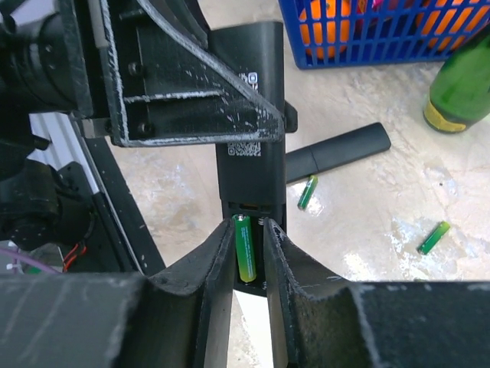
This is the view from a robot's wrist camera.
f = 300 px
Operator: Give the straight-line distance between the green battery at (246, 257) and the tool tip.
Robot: 32 millimetres
